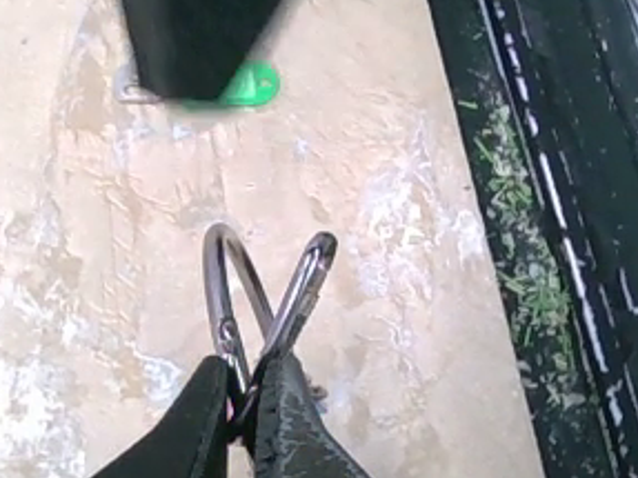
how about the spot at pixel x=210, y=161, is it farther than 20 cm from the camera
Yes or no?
yes
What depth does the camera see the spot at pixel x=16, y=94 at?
Somewhere near 38.7 cm.
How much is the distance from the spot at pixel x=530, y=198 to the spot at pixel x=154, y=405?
I'd say 18.2 cm.
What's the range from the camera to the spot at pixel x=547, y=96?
Approximately 39.2 cm.
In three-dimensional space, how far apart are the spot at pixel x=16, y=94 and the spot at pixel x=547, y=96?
I'd say 24.0 cm.
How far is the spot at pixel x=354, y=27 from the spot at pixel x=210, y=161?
Somewhere around 9.5 cm.
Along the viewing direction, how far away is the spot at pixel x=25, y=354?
Roughly 34.3 cm from the viewpoint.
